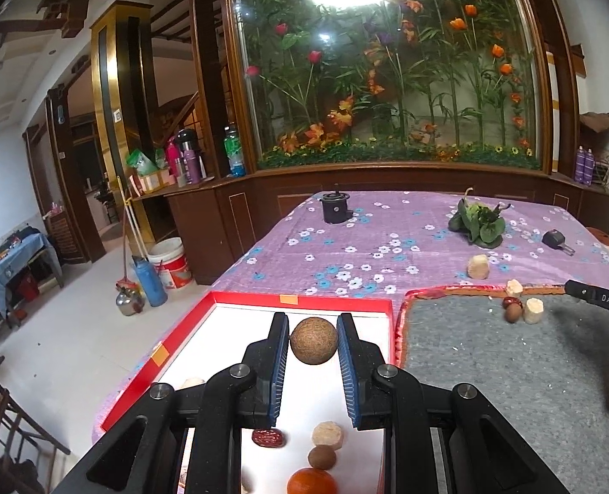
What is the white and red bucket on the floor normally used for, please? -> Holding or carrying liquids
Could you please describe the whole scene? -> A black two-fingered gripper holds a round brown item above a table in an indoor room. The table has a patterned cloth, a white area with a red border, a grey surface, and several food items and small objects on it. Behind it are dark wooden fittings and a large glass panel showing flowers and greenery.
Which is farther out, the round brown rough-skinned fruit at (313, 341) or the red-rimmed rectangular tray at (297, 298)? Tell me briefly. -> Probably the red-rimmed rectangular tray.
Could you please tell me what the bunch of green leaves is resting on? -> The purple flowered tablecloth
